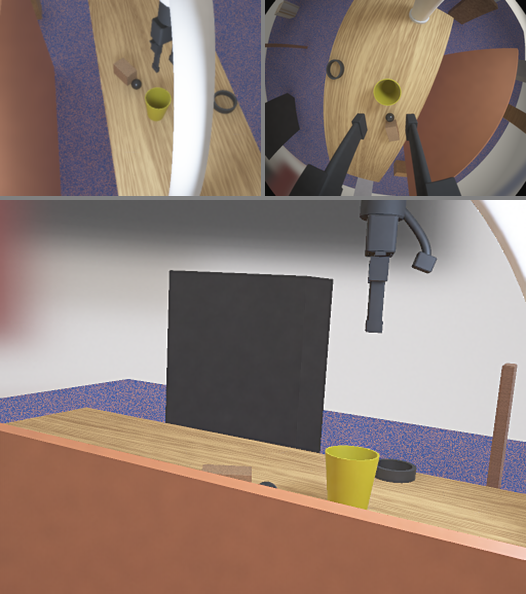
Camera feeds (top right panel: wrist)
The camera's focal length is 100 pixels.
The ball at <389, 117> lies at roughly 41.2 centimeters from the camera.
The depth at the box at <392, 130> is 41.0 centimeters.
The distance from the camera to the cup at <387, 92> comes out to 41.5 centimeters.
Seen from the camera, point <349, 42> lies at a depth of 34.4 centimeters.
